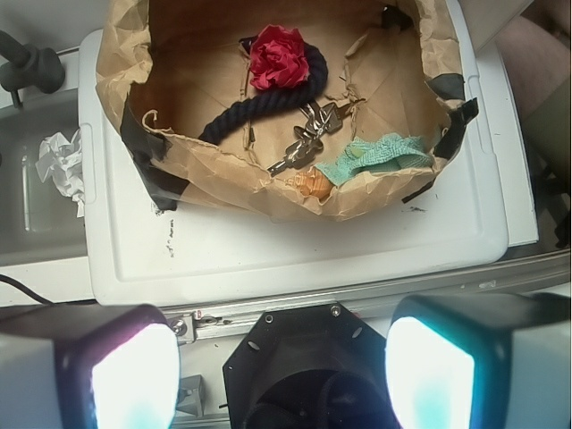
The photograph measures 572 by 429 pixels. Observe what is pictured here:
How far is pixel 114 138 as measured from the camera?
11.72 inches

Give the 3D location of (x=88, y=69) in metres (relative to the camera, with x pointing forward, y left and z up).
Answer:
(0.303, 0.198, 0.162)

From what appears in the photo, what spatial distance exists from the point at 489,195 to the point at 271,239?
22.1cm

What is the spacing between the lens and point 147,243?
0.957ft

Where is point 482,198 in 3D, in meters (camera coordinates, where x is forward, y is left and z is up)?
(0.281, -0.208, 0.020)

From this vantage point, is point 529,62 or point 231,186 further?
point 529,62

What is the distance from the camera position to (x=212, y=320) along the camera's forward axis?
287mm

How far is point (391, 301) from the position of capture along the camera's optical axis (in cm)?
28.1

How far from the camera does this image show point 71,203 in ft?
1.01

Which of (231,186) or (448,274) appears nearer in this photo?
(231,186)

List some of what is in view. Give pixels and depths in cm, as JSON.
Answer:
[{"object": "crumpled brown paper bag", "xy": [223, 184], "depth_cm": 17.2}, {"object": "white counter", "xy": [267, 258], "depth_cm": 28.6}, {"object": "crumpled white paper", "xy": [60, 163], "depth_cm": 31.1}]

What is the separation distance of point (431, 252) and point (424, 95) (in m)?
0.15

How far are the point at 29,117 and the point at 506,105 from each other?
522 millimetres

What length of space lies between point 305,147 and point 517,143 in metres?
0.22

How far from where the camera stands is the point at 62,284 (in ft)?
0.98

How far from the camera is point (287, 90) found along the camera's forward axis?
0.28m

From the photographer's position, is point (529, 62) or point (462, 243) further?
point (529, 62)

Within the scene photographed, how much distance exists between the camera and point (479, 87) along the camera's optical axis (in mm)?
285
